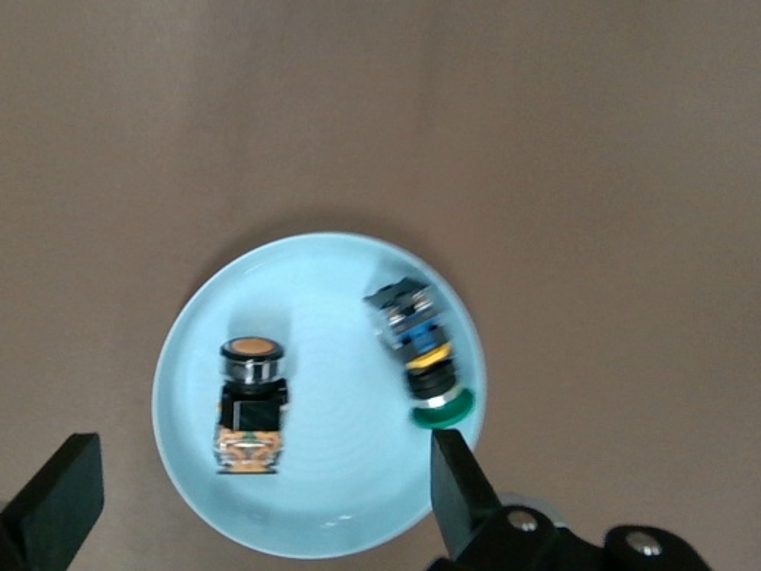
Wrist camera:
[INFO] fingertip approach distance the blue plate at (349,488) (cm): 16.0
[INFO] offset from gripper axis to the blue plate at (349,488) (cm; count left and up as positive): [-3.7, -10.6]
